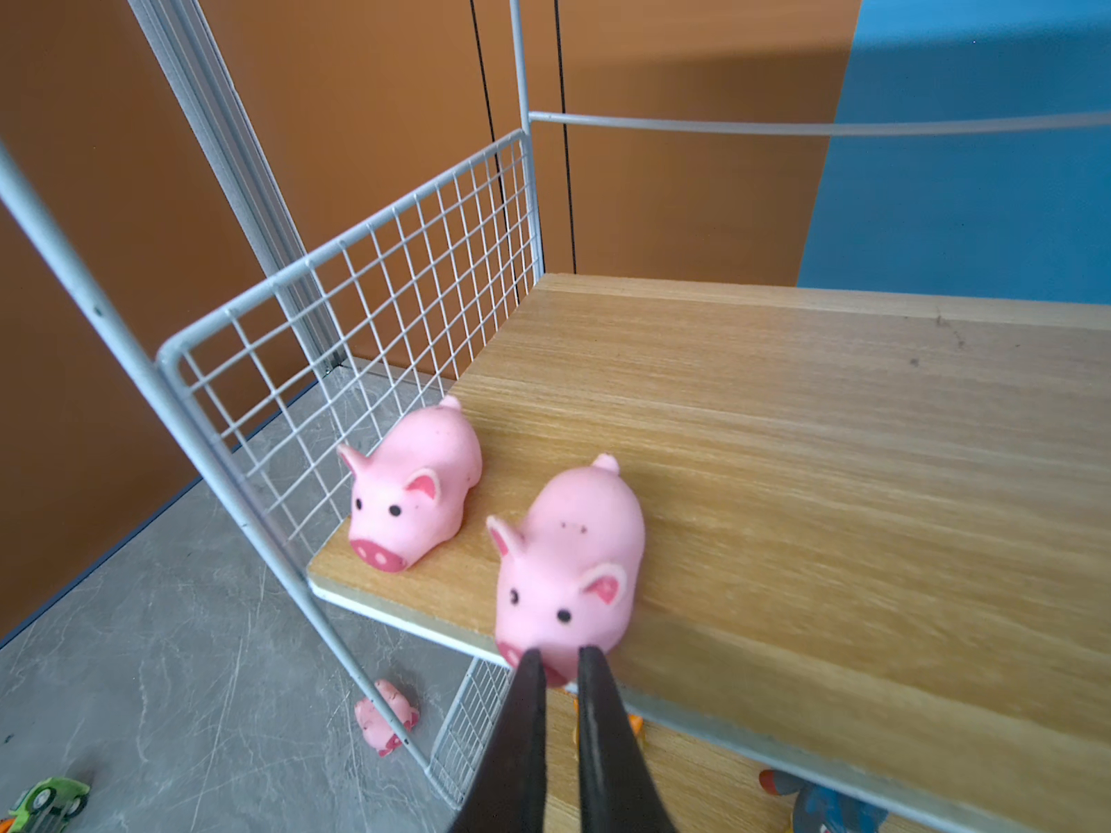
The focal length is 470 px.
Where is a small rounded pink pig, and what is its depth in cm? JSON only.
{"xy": [416, 478], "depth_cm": 12.0}
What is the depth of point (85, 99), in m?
0.43
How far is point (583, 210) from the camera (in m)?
0.43
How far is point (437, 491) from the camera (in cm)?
12.3
